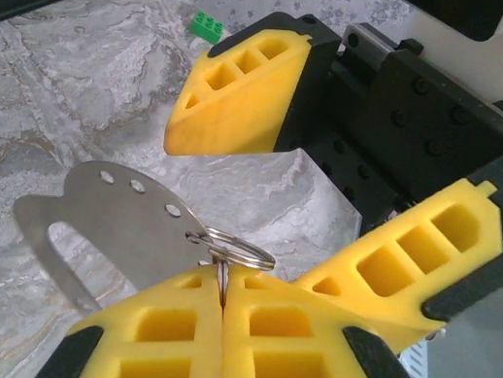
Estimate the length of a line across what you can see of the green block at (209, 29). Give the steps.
Physical span ≈ 4.7 cm
Endpoints: (193, 20), (220, 35)
Span in pixels = √((220 − 193)² + (35 − 20)²) = 31 px
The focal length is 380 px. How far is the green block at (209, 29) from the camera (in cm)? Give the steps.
Depth = focal length × physical span ÷ span in pixels = 380 × 4.7 ÷ 31 = 57.6 cm
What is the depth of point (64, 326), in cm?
27.6
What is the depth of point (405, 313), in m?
0.09
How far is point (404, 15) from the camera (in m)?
0.60
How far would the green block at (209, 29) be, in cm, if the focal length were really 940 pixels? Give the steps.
Depth = focal length × physical span ÷ span in pixels = 940 × 4.7 ÷ 31 = 142.5 cm
